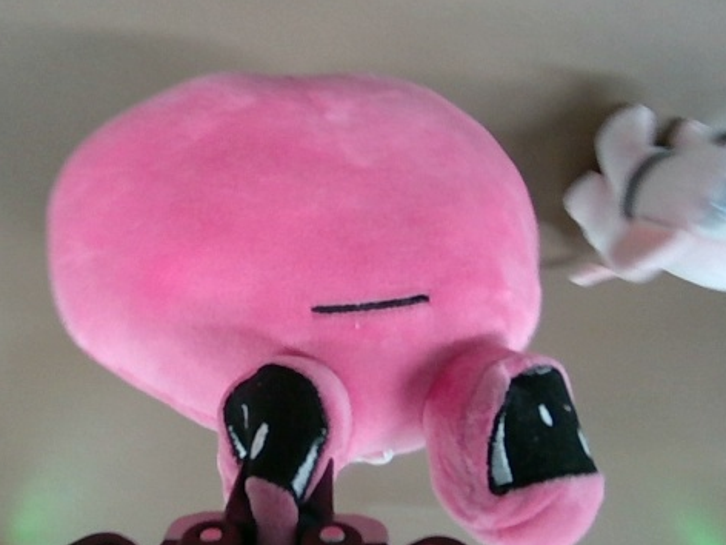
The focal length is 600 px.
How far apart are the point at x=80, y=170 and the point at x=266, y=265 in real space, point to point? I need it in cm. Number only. 7.8
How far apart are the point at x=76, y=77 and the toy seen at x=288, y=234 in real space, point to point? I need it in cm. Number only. 30.4
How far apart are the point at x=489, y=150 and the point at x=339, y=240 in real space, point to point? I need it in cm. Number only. 6.9
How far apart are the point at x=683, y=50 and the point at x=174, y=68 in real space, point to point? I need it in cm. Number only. 36.1
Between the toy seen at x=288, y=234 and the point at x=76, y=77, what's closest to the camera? toy seen at x=288, y=234
